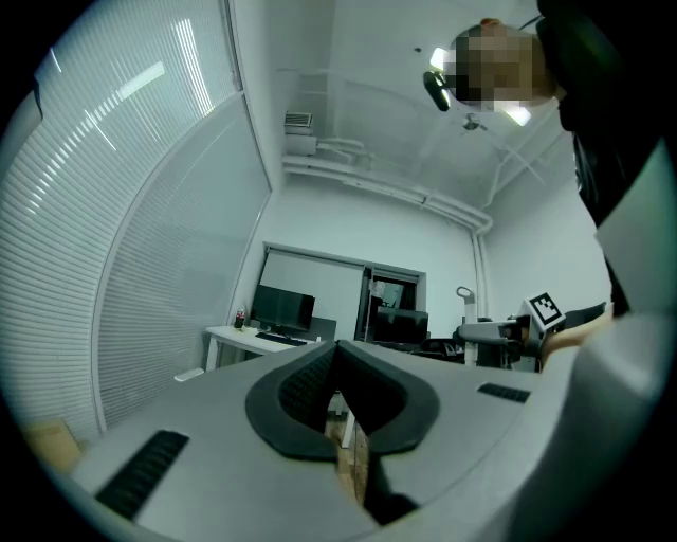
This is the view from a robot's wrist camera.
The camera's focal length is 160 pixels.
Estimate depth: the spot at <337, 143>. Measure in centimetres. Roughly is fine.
About 180 centimetres from the camera.
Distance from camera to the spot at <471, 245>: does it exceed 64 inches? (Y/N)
Y
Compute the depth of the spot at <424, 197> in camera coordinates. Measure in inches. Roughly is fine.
Roughly 77 inches from the viewpoint.
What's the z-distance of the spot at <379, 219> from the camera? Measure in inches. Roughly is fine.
It's about 84 inches away.
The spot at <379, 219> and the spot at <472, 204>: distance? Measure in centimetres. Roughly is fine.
Roughly 209 centimetres in a straight line.
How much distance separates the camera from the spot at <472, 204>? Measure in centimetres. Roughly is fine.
Looks like 239 centimetres.
